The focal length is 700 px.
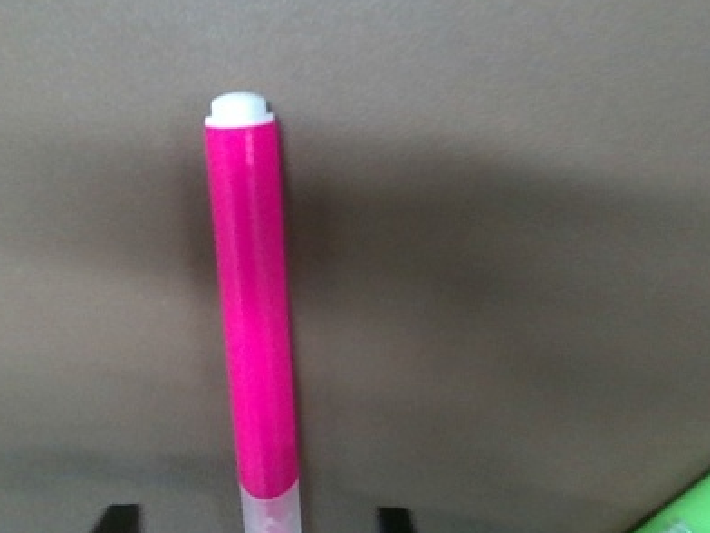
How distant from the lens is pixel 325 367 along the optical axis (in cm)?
17.6

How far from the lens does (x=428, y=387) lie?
0.587 feet

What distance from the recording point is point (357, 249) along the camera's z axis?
0.546 ft

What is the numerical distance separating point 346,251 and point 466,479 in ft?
0.234

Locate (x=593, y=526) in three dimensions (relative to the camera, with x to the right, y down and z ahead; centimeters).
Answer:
(6.4, 7.1, 19.4)

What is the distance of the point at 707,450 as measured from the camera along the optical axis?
7.40 inches

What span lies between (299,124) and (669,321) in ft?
0.332

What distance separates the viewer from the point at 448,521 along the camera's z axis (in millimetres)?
192

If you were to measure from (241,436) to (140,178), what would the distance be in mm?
68

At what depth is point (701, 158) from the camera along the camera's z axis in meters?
0.164

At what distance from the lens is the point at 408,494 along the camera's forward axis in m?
0.189

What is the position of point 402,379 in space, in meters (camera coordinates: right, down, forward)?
(0.012, 0.029, 0.178)

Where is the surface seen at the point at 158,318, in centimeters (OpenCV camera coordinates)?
(-4.9, 1.3, 17.0)

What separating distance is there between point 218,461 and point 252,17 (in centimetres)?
11.2

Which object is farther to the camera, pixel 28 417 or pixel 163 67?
pixel 28 417

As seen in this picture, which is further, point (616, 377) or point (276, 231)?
point (616, 377)

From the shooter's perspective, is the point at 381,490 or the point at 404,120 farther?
the point at 381,490

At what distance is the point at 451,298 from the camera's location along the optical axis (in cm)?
17.1

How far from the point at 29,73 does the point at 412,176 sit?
88 mm

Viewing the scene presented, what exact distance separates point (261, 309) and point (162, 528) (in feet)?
0.253

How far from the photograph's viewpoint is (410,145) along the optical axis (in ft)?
0.524
